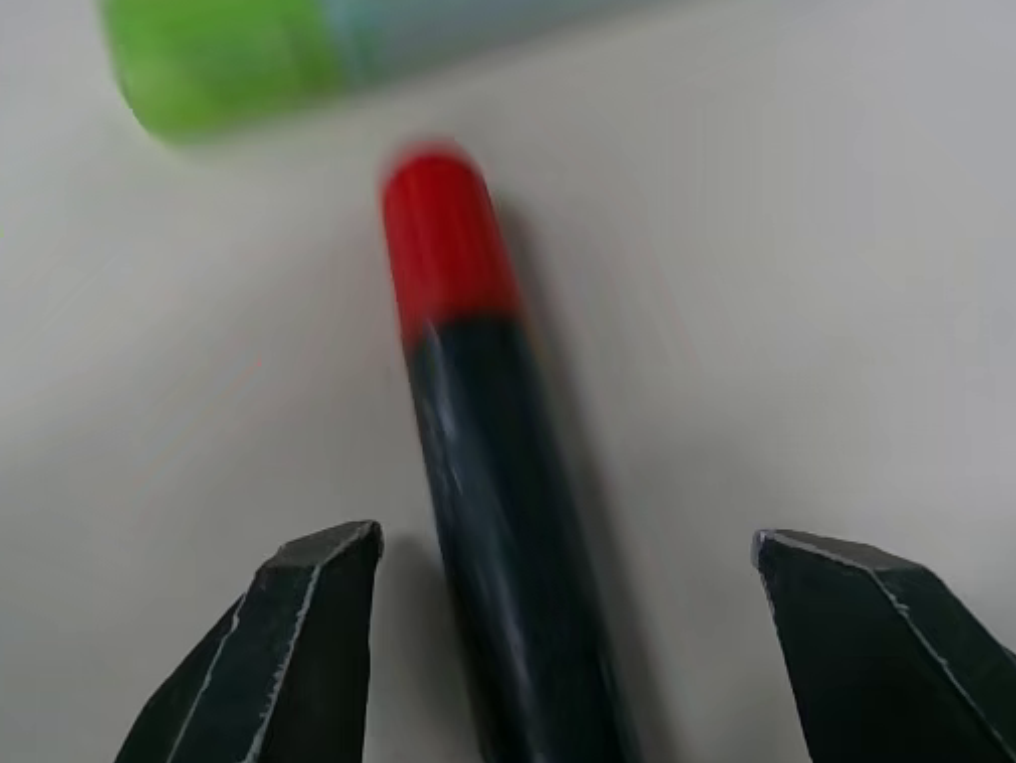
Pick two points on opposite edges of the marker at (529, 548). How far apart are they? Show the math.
Actual span ≈ 1.8 cm
Edges: (444, 571), (583, 535)
Span in the image = √((583 − 444)² + (571 − 535)²) = 144 px
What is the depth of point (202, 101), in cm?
13.5
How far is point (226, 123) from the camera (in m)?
0.14
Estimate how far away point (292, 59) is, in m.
0.14
